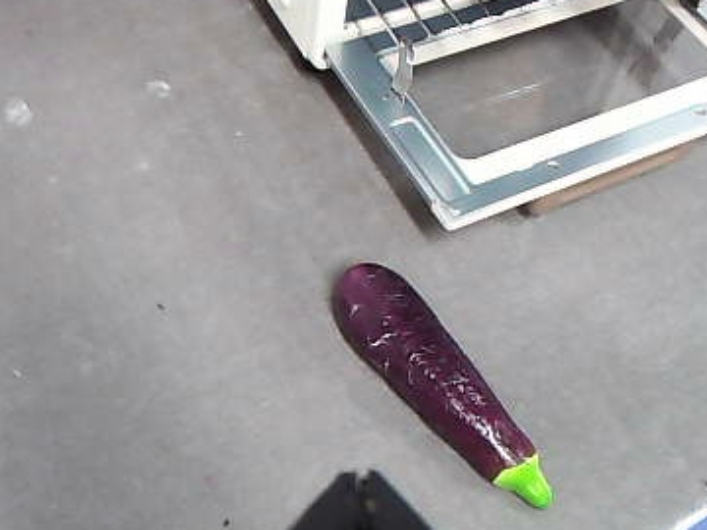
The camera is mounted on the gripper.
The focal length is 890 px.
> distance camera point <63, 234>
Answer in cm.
53.2 centimetres
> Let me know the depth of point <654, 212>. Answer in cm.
59.4 centimetres
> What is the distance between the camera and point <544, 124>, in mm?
626 millimetres
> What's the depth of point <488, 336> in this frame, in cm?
52.6 centimetres
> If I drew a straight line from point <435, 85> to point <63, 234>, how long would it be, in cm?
27.3 centimetres
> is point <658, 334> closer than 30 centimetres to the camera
nope
